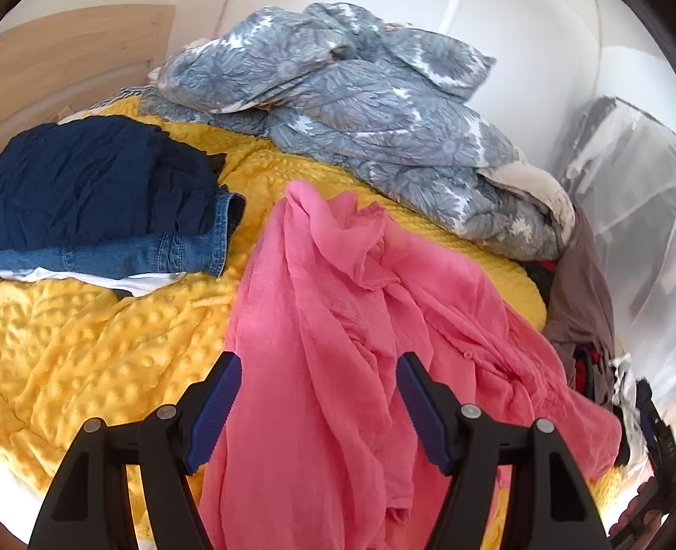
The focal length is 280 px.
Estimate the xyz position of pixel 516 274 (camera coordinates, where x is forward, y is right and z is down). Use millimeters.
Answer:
(587, 446, -4)

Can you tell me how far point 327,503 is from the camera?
133mm

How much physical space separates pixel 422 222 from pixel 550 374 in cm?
38.5

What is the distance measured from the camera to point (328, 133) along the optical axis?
18.98 inches

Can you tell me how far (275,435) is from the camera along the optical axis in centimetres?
16.4

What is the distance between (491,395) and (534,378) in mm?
72

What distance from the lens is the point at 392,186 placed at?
0.520 m

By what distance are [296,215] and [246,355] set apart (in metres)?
0.176

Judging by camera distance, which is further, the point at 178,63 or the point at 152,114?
the point at 152,114

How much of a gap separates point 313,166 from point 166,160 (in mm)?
349

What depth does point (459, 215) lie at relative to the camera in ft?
1.651

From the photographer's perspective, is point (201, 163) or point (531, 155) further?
point (531, 155)

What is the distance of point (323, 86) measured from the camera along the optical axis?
374 mm

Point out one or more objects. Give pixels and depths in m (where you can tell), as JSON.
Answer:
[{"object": "rumpled grey floral duvet", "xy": [353, 106], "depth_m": 0.395}, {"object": "crumpled pink garment", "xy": [357, 336], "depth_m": 0.231}, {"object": "yellow bedspread", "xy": [68, 345]}, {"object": "wooden headboard", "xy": [59, 61]}, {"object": "clear plastic cover", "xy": [637, 192]}]

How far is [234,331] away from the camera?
22.7cm

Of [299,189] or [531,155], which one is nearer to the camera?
[299,189]

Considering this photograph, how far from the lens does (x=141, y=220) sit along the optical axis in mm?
198

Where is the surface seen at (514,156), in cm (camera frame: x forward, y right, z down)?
(61.4, 50.2, -33.4)
